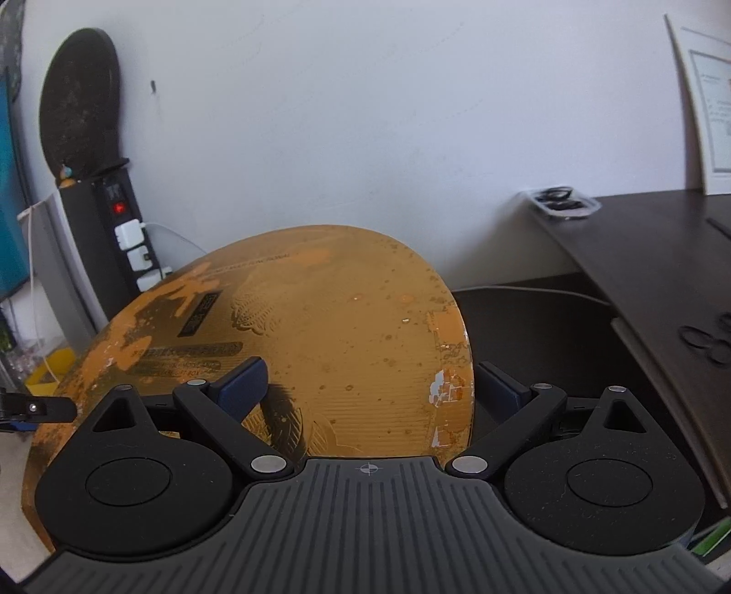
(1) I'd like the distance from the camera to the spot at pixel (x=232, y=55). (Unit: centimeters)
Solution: 40.5 centimeters
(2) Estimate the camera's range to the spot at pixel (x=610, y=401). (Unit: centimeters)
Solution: 7.4 centimeters
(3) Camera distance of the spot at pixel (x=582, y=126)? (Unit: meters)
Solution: 0.366 meters
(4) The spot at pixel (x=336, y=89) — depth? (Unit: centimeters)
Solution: 41.4 centimeters
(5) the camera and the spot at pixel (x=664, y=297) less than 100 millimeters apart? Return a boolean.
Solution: False
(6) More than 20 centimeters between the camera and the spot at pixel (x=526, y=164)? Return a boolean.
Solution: True
